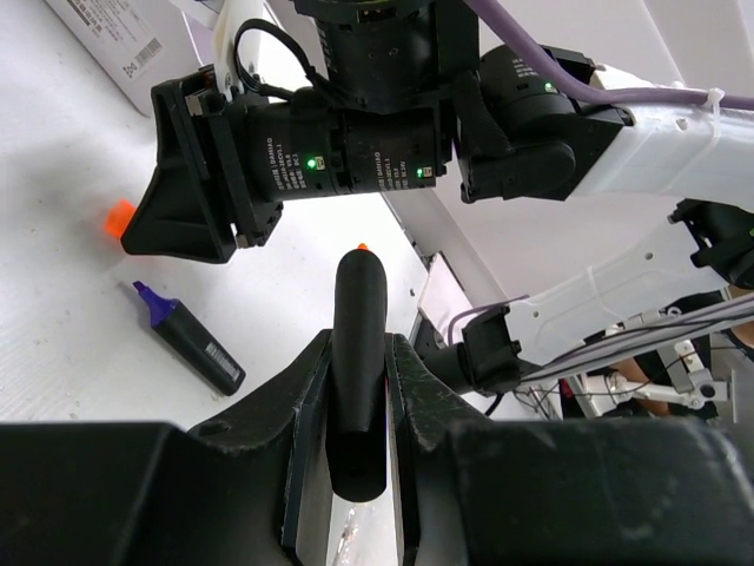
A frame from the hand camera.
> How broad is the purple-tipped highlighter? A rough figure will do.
1 inch.
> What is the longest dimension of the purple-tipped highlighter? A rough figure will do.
4 inches.
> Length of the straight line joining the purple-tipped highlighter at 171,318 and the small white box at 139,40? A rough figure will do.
8 inches.
